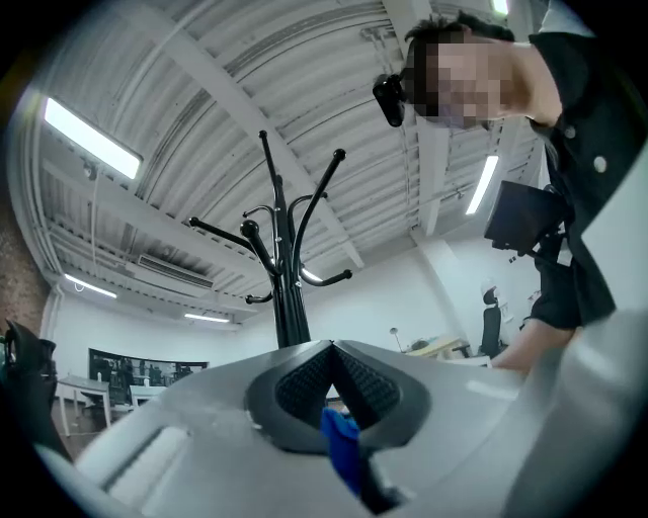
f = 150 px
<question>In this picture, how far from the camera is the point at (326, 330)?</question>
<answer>It's about 9.8ft away.</answer>
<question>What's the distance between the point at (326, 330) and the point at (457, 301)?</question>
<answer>Around 8.7ft, point to point.</answer>
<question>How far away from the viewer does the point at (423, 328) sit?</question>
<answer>That's 8.3ft.</answer>
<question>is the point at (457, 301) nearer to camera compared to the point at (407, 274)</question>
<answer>Yes.</answer>
